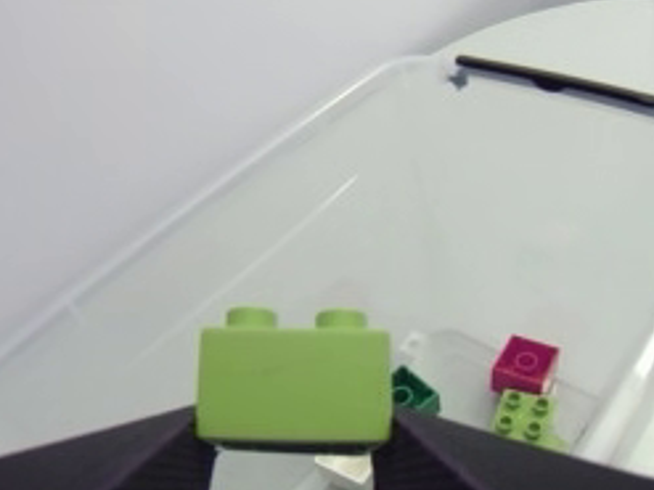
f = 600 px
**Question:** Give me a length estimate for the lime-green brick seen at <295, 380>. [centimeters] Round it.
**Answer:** 3 cm.

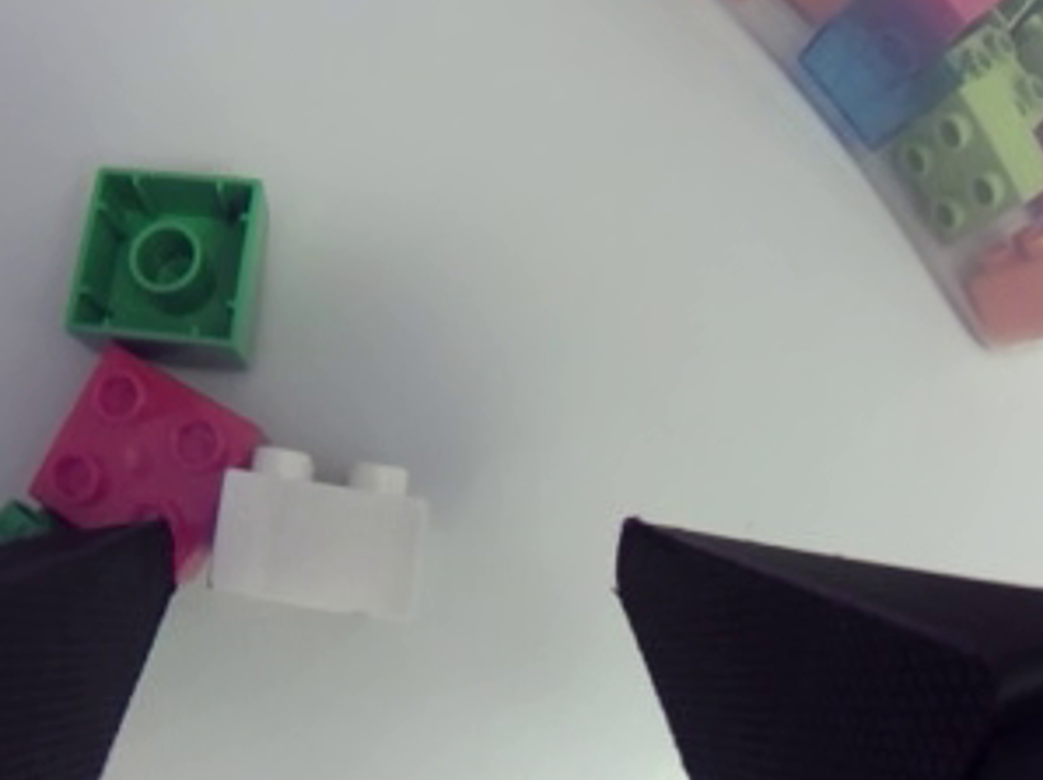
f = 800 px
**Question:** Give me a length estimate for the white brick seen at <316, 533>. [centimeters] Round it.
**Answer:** 3 cm.

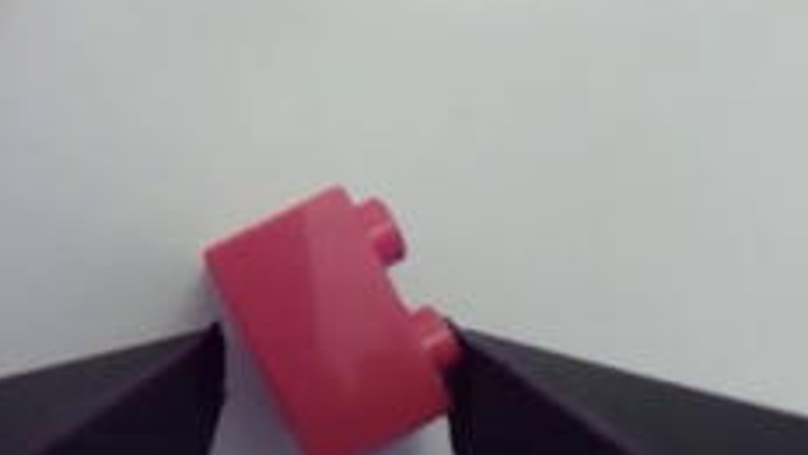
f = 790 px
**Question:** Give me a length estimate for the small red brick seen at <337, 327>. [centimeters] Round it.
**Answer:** 3 cm.

